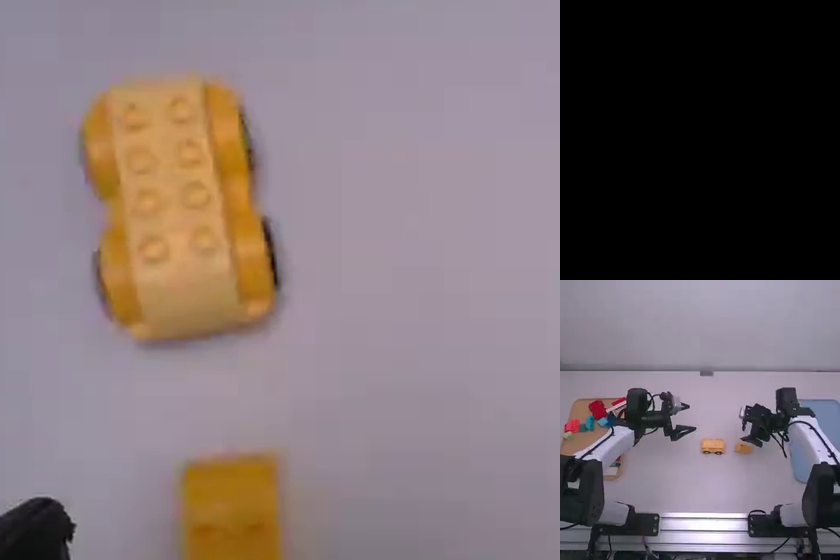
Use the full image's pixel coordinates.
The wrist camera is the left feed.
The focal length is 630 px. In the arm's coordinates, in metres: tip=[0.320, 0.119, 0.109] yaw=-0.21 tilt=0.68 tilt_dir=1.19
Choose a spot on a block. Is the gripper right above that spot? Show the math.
Block: at (234, 554)
Spot straight below the gripper: (321, 476)
Gap right in the picture ≈ -0.031 m
Gap up in the picture ≈ -0.024 m
Picture right, in the arm's axes = (cos(yaw), sin(yaw)) = (cos(-0.21), sin(-0.21)) = (0.978, -0.208)
Picture up, in the arm's axes = (-sin(yaw), cos(yaw)) = (0.208, 0.978)
Move = gap right × picture right + gap up × picture up = -0.031 × (0.978, -0.208) + (-0.024) × (0.208, 0.978) = (-0.035, -0.017) m
New position = tip + move = (0.320, 0.119) + (-0.035, -0.017) = (0.285, 0.102) m
Distance to move = √((-0.035)² + (-0.017)²) = 0.039 m
Lined up (within 0.02 m)? 0.039 ≥ 0.02, so no
